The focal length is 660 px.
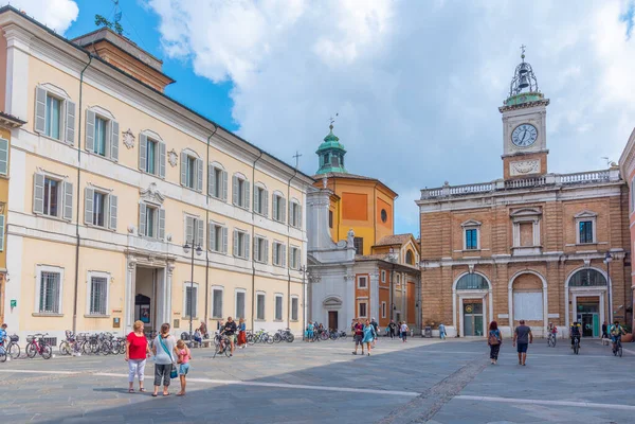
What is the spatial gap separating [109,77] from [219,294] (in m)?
13.9

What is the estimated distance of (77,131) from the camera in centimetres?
2742

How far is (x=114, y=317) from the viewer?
2878 cm

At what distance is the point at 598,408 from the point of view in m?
11.8

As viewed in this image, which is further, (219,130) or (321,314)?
(321,314)

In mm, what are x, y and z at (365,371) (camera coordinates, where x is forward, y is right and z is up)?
(19328, 1405, -4646)

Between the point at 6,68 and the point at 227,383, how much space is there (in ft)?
52.4

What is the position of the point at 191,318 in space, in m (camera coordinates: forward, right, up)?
(33.69, -6.43, -5.41)

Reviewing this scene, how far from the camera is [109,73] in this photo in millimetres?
29359

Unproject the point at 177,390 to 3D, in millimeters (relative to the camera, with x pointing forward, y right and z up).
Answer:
(13945, -2951, -3753)

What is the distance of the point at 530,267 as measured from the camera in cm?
5156

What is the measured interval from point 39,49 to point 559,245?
39446mm

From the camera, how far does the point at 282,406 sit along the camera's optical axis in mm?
11852

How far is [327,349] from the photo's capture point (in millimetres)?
31938

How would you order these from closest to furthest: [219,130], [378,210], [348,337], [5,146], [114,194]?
[5,146] < [114,194] < [219,130] < [348,337] < [378,210]

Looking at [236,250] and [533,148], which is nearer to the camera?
[236,250]

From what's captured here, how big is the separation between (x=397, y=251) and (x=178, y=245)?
1264 inches

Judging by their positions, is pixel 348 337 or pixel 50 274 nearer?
pixel 50 274

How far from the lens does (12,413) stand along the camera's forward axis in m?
10.8

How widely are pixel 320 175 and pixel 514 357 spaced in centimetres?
3993

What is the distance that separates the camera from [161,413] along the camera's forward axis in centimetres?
1096

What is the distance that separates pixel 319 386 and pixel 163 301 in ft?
62.3

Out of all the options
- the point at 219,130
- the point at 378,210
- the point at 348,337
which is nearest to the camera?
the point at 219,130
